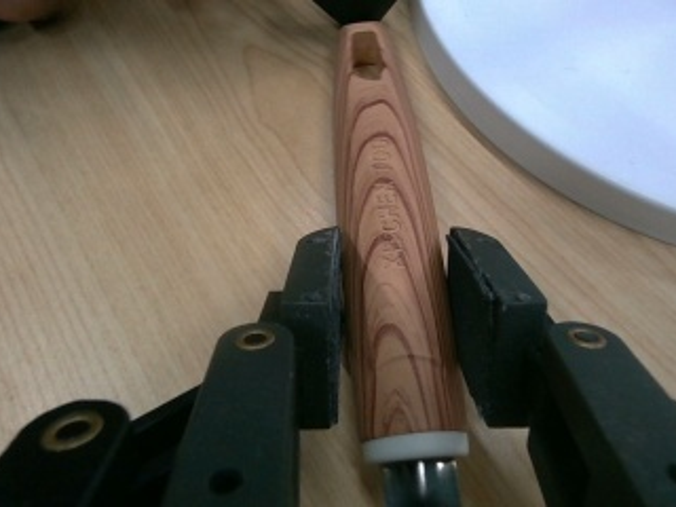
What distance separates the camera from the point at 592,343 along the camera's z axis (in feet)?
0.214

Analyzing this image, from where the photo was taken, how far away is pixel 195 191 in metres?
0.130

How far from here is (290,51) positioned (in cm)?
15.0

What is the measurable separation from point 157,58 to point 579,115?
13.1 centimetres

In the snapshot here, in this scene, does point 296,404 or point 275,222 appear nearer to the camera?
point 296,404

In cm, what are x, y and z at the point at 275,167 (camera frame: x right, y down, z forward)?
(-1.7, -2.4, 13.1)

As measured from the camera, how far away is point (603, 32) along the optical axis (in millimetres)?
131

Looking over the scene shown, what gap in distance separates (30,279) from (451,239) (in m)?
0.106

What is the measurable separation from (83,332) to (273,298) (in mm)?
58

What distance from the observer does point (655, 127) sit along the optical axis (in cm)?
11.5

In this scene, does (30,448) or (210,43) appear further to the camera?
(210,43)

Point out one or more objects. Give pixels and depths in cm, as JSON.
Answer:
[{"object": "wooden handle", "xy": [383, 159], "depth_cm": 9.5}, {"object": "tabletop", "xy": [102, 212], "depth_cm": 12.9}]

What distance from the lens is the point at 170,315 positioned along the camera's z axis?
11.4 cm

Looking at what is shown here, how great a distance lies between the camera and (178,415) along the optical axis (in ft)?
0.223

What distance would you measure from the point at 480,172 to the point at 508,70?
30 mm

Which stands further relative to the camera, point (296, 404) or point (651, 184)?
point (651, 184)

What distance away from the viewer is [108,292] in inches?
4.67

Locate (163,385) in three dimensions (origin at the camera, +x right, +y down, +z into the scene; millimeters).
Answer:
(-39, 30, 107)
